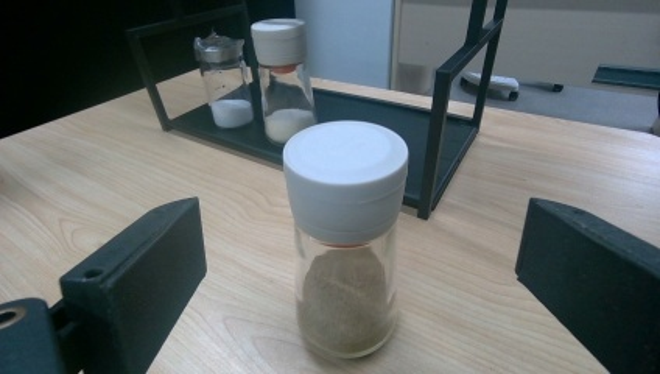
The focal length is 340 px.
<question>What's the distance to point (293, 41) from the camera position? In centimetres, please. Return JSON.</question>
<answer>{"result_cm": 34.5}</answer>
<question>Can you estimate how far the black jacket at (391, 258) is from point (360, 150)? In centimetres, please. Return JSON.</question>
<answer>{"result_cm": null}</answer>
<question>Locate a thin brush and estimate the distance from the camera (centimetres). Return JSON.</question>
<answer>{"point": null, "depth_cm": null}</answer>
